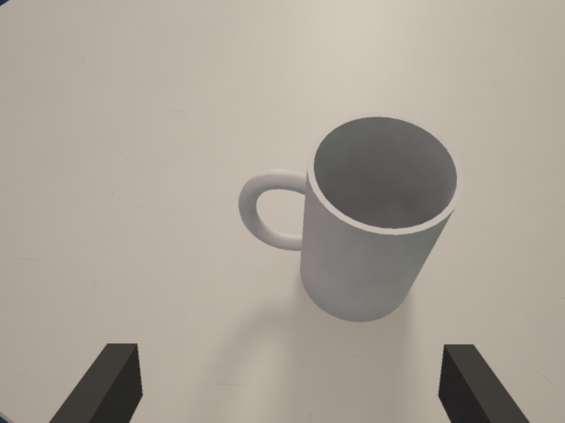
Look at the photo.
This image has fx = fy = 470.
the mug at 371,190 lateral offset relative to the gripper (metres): 0.049 to the right
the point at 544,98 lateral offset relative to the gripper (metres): 0.211 to the right
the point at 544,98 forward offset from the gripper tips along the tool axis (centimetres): 31.9
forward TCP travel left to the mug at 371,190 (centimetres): 19.1
